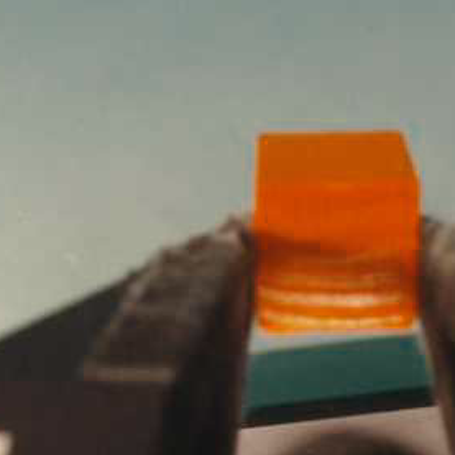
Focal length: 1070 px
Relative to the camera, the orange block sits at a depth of 6 inches.
